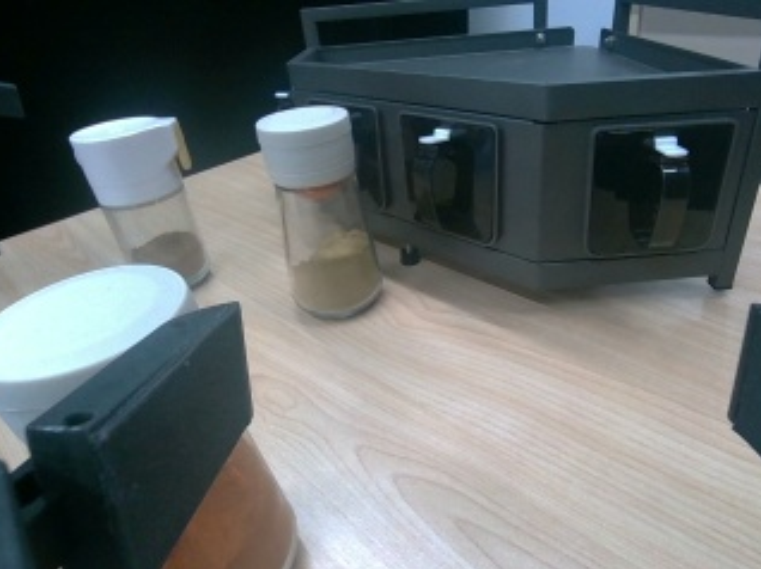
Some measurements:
(1) Give an estimate of the overall length of the jar @ (302, 135). [inches] Round it. Just the number.
Solution: 6
(2) How wide does the hand have to open to take the jar @ (302, 135), in inches? Round it. Just the number.
Solution: 2
(3) What's the depth to the jar @ (302, 135), in inches? Round it. Just the number.
Solution: 12
